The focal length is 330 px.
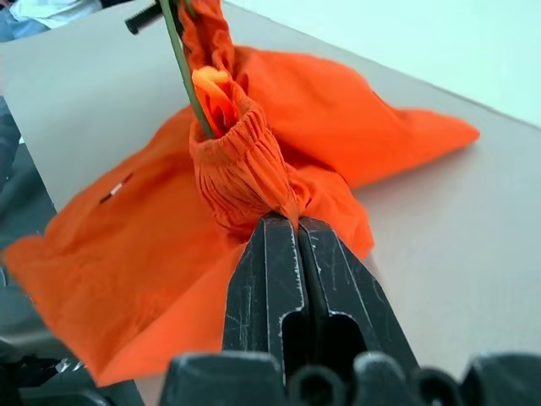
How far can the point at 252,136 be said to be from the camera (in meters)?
0.088

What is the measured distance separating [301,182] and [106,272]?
157 millimetres

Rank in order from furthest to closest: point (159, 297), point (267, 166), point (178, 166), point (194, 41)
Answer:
point (178, 166)
point (159, 297)
point (194, 41)
point (267, 166)

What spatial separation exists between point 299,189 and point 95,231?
0.592ft

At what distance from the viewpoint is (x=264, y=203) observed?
0.298ft

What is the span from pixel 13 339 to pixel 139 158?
311 mm

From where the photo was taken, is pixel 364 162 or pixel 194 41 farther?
pixel 364 162

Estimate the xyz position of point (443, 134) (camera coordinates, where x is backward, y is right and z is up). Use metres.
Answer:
(-0.224, 0.121, 0.046)

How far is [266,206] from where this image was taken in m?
0.091

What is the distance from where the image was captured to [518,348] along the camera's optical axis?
0.581ft

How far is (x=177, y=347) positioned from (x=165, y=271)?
0.053 metres

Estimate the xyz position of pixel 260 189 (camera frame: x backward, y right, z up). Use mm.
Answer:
(-89, -1, 3)

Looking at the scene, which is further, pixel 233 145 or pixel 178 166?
pixel 178 166

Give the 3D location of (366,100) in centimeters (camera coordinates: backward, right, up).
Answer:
(-23.1, 7.0, 7.1)

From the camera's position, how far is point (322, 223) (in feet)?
0.266

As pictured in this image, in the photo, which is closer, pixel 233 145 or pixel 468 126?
pixel 233 145

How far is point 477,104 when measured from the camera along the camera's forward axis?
0.299m

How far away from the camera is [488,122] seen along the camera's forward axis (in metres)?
0.283

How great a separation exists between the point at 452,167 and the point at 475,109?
8.2cm

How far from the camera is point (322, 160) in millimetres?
207

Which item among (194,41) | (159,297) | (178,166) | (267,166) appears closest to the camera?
(267,166)

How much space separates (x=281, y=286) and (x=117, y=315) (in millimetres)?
163

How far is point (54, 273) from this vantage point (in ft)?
0.698
